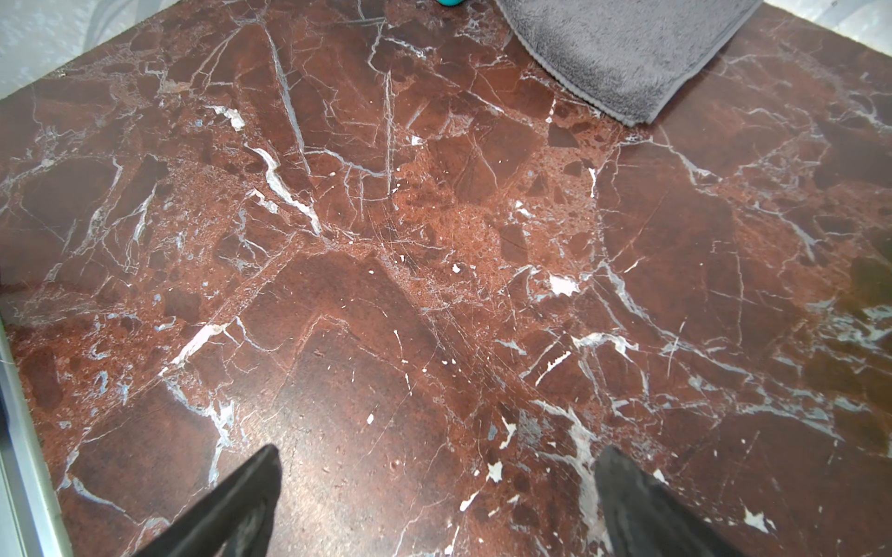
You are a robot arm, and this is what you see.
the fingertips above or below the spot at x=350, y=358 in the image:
below
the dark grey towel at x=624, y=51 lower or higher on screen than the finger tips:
higher
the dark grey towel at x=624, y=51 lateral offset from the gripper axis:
right by 17.7 cm
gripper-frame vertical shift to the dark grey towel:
up by 13.4 cm
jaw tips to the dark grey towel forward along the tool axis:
28.1 cm
